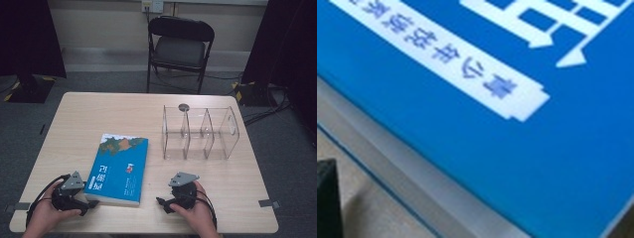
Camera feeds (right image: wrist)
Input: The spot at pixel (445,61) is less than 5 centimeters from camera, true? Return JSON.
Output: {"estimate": false}
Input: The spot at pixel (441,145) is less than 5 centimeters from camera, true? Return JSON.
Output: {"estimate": false}
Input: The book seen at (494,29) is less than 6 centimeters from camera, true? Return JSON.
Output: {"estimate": false}
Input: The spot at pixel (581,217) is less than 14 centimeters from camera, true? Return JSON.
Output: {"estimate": true}
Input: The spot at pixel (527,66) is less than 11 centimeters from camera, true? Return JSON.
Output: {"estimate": true}
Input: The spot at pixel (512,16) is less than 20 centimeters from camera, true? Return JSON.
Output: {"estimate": true}
